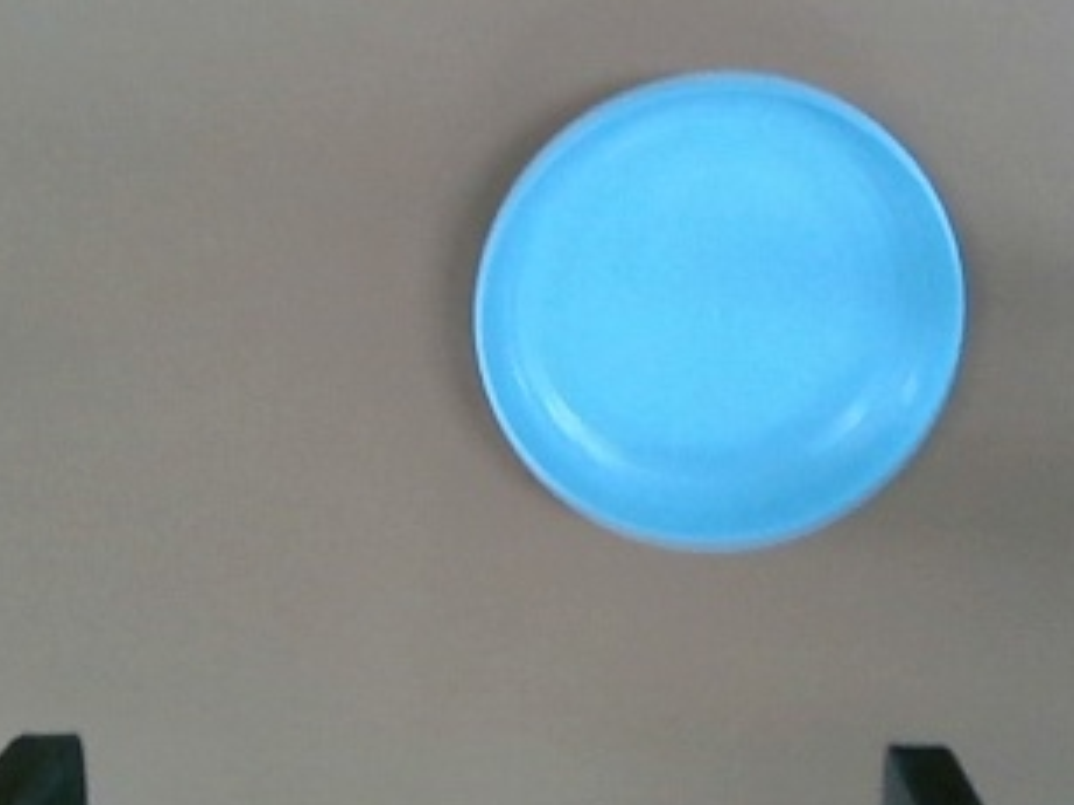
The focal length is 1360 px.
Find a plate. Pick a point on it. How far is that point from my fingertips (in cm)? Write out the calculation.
Where the fingertips would meet: at (500, 771), depth ≈ 16.4 cm
Plate: at (715, 306), depth ≈ 56.9 cm
Ahead = object depth - fingertip depth = 56.9 - 16.4 = 40.5 cm
Right of the fingertips ≈ 6.3 cm
Down from the fingertips ≈ -4.8 cm
Distance = sqrt(ahead^2 + right^2 + down^2) = sqrt(40.5^2 + 6.3^2 + (-4.8)^2) = 41.3 cm
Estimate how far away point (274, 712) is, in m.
0.616
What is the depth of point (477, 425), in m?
0.584
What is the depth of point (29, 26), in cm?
53.6
